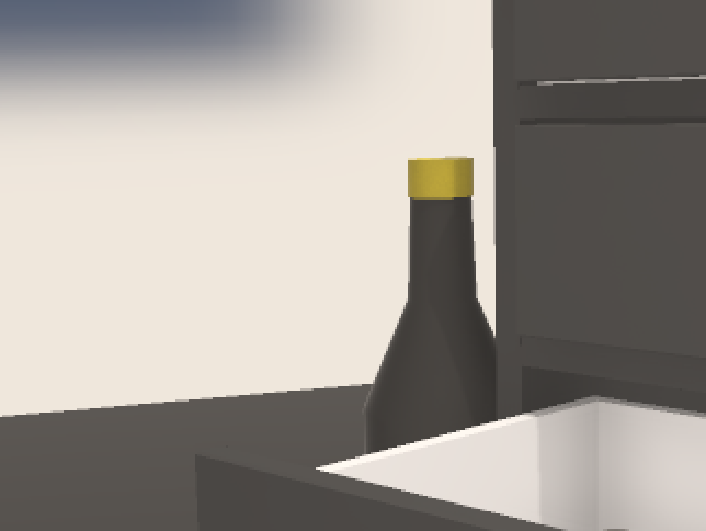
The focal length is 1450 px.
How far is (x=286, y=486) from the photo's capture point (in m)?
0.464

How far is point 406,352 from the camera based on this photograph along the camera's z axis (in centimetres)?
65.6

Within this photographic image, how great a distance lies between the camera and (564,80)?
58.5cm

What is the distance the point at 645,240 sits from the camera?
1.849 ft

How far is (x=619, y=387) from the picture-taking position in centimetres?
68.1

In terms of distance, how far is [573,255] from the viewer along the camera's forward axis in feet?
1.934

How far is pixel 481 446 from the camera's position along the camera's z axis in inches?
23.16
